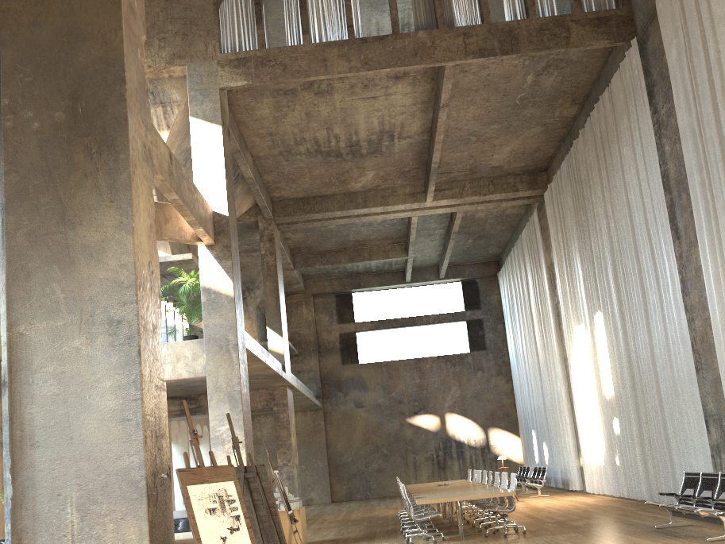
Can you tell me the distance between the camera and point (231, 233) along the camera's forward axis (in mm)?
13233

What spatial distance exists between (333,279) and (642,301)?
17.5m

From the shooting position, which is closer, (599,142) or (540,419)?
(599,142)

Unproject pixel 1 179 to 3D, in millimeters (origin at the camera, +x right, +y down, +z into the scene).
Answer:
(-3700, -942, 7331)

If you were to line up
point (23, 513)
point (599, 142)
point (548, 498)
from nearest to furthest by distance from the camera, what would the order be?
point (23, 513) < point (599, 142) < point (548, 498)

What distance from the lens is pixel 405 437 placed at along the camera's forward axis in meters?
28.3

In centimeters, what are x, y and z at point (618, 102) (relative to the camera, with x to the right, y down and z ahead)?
(514, -338, 1457)

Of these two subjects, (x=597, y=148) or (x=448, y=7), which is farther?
(x=597, y=148)

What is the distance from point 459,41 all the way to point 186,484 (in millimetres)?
11003

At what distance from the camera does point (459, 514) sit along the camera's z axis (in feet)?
39.2

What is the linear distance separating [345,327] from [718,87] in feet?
67.7

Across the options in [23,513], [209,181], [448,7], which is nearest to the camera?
[23,513]

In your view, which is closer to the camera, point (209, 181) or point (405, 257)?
point (209, 181)

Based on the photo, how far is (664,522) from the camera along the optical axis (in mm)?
11130

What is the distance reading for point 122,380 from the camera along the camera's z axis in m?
5.52

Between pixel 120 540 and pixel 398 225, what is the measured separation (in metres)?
19.7

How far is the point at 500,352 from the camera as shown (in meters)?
29.1

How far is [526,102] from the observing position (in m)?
16.9

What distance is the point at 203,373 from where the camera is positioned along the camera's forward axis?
12805mm

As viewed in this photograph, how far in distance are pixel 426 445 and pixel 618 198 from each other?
52.8 feet

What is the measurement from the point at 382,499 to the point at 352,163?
1363 cm

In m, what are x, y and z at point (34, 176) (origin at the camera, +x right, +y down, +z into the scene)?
(-2.76, -0.79, 6.02)

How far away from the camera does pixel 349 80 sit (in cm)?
1521
